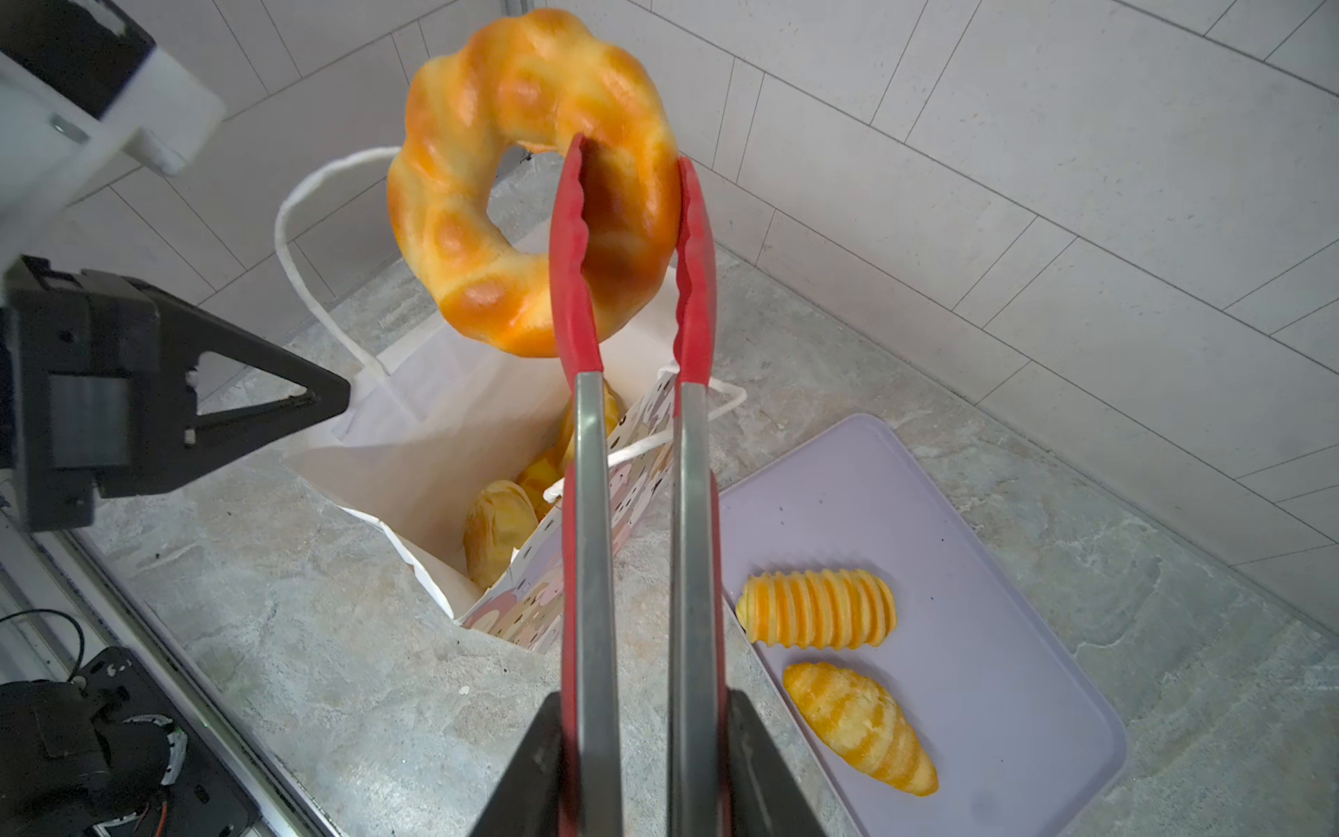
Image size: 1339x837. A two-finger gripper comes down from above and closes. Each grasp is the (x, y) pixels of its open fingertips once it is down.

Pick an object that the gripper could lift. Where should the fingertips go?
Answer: [[814, 753], [871, 668]]

